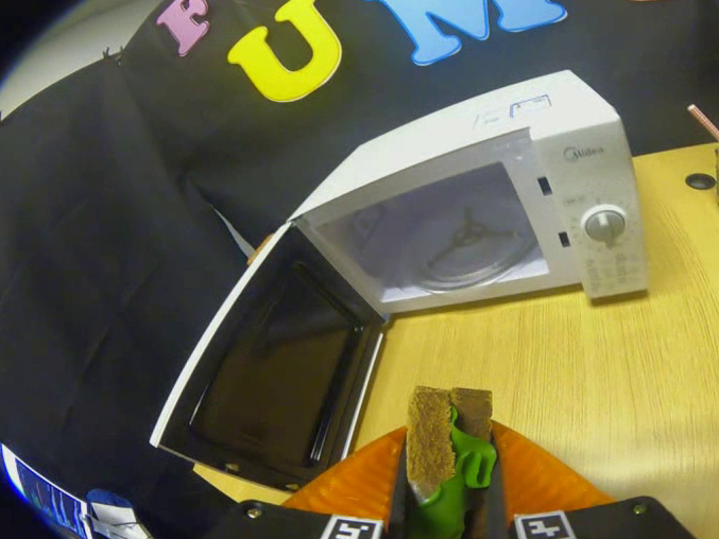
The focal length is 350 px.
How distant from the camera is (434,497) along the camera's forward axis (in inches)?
3.35

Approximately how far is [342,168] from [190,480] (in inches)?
45.50

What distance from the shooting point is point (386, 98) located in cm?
72.5

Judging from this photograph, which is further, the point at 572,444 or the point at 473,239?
the point at 473,239

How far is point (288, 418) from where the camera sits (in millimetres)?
372

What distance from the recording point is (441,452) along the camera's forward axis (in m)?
0.099

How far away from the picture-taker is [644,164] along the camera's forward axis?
448 mm

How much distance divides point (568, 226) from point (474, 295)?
0.647 feet

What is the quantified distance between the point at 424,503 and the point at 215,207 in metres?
1.262

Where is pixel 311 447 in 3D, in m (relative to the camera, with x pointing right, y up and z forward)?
(-0.073, -0.247, 0.378)

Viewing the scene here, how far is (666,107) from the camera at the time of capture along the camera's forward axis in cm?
41.9

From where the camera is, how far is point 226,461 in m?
0.285

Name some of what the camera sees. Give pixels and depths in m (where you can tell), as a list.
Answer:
- glass turntable (455, 242)
- toy sandwich (447, 448): 0.100 m
- small square black-and-white marker (351, 533): 0.058 m
- light wood-grain table (715, 353): 0.195 m
- white microwave (502, 204)
- orange plate (538, 481): 0.075 m

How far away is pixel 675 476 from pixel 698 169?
0.561 meters

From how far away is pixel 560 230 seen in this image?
323mm

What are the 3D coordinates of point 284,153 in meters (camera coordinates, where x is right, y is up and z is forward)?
(-0.230, 0.375, 0.931)

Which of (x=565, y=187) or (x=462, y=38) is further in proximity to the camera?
(x=462, y=38)

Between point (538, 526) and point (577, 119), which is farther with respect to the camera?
point (577, 119)
